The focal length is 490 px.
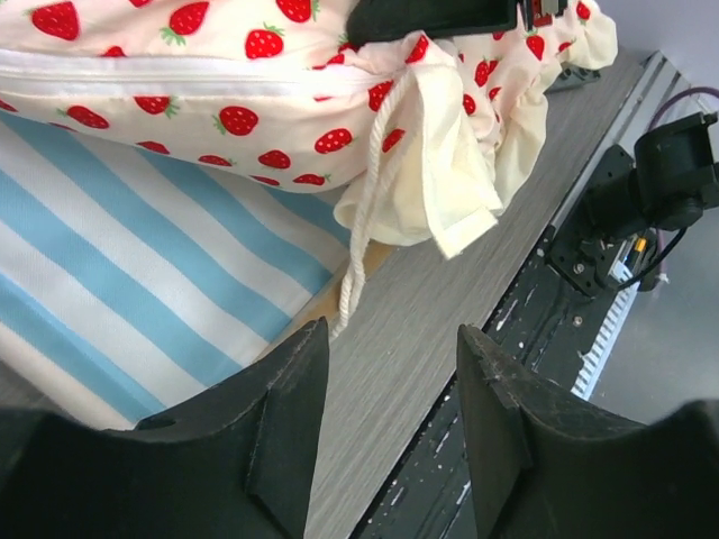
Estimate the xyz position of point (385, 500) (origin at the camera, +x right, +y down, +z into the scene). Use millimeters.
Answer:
(21, 179, 373)

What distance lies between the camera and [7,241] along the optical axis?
0.256 metres

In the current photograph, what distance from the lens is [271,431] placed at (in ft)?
0.262

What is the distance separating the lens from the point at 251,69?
0.663ft

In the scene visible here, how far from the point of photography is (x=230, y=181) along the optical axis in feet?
1.039

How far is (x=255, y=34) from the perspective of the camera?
0.205 metres

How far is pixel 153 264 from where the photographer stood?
0.281 metres

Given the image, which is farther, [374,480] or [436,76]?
[374,480]

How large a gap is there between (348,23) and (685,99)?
0.620 m

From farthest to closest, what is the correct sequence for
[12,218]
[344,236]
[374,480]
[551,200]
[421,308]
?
1. [551,200]
2. [421,308]
3. [374,480]
4. [344,236]
5. [12,218]

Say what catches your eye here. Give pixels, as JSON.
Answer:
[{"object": "white cord", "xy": [366, 225]}]

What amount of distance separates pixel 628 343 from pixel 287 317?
389 millimetres

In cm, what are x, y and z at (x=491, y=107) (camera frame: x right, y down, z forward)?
(8.5, -10.4, 30.4)

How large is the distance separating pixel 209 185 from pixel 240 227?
32 millimetres

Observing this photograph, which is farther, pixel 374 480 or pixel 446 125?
pixel 374 480

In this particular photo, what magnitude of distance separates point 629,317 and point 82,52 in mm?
524

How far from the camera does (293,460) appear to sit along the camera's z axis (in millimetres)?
97

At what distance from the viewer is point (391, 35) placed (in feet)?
0.736
